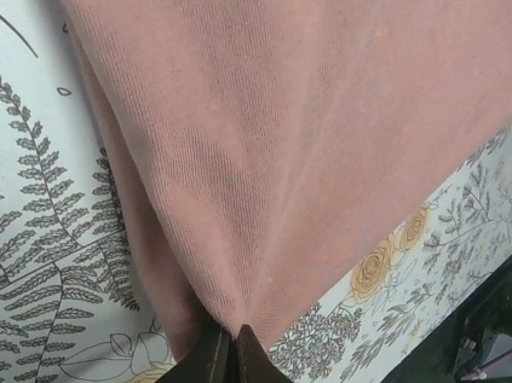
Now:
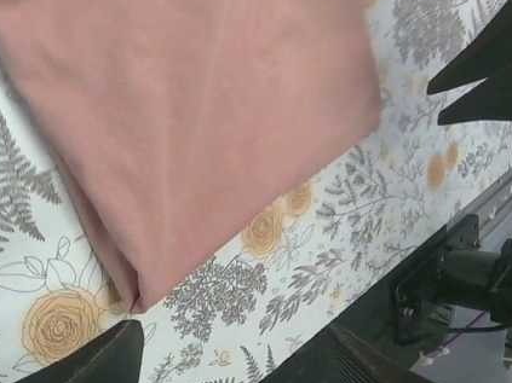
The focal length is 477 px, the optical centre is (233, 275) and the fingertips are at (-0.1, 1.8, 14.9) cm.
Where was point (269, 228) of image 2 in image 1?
[378, 268]
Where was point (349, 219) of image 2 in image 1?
[448, 249]
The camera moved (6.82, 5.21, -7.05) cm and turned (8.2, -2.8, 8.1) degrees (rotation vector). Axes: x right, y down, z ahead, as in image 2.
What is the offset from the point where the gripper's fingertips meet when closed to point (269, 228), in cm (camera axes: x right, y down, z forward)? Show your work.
Same point in image 1: (378, 268)
Lens distortion: small
With the camera's turn undone = (378, 268) rotated by (-8.2, 2.8, -8.1) degrees = (407, 314)
Shift in x = 407 - 269 = 138 px
Pixels from centre = 407 - 233 = 174 px
Depth = (focal length * move right - pixels from centre * move ahead) / shift = (477 * 6.82 - 174 * (-7.05)) / 138 = (3253.14 - (-1226.7)) / 138 = 4479.84 / 138 = 32.5 cm
Right of the camera = (x - centre x) * depth / focal length = (269 - 233) * 32.5 / 477 = 2.5 cm
Down from the camera = (y - centre y) * depth / focal length = (228 - 275) * 32.5 / 477 = -3.2 cm
From the fingertips = (right, down, depth) - fingertips = (2.5, -3.2, 32.5) - (-0.1, 1.8, 14.9) = (2.6, -5.0, 17.6) cm
If I closed now, would that point be between the fingertips? no
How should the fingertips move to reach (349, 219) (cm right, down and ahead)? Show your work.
Same point in image 1: (448, 249)
Lens distortion: small
With the camera's turn undone = (448, 249) rotated by (-8.2, 2.8, -8.1) degrees = (475, 285)
Shift in x = 475 - 349 = 126 px
Pixels from centre = 475 - 233 = 242 px
Depth = (focal length * move right - pixels from centre * move ahead) / shift = (477 * 6.82 - 242 * (-7.05)) / 126 = (3253.14 - (-1706.1)) / 126 = 4959.24 / 126 = 39.4 cm
Right of the camera = (x - centre x) * depth / focal length = (349 - 233) * 39.4 / 477 = 9.6 cm
Down from the camera = (y - centre y) * depth / focal length = (219 - 275) * 39.4 / 477 = -4.6 cm
From the fingertips = (right, down, depth) - fingertips = (9.6, -4.6, 39.4) - (-0.1, 1.8, 14.9) = (9.7, -6.4, 24.5) cm
If I closed now, would that point be between the fingertips? no
